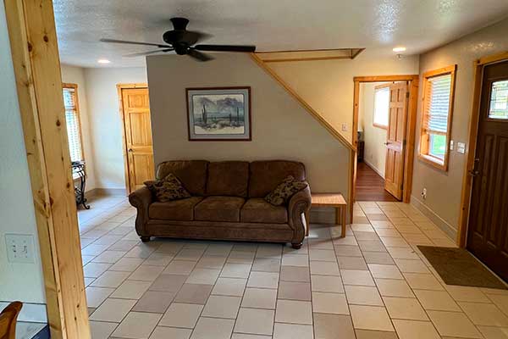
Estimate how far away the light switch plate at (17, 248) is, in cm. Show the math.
Edges: (19, 233), (19, 263)
True size: about 11.1 cm
Apparent size = 263 - 233 = 30 px
Focal length: about 330 px
Distance from the camera = focal length * true size / apparent size = 330 * 11.1 / 30 = 122.1 cm
